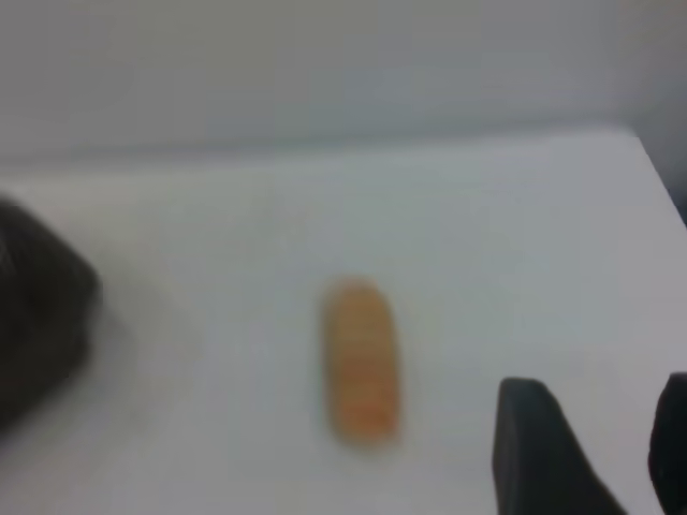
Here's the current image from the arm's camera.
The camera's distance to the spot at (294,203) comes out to 695 millimetres.
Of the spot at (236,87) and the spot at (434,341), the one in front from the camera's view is the spot at (434,341).
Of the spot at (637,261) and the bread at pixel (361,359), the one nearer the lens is the bread at pixel (361,359).
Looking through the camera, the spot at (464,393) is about 535 millimetres away.
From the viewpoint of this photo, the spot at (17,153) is 737 millimetres away.
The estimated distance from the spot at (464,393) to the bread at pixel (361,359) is 92 millimetres.
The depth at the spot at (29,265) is 540 millimetres.
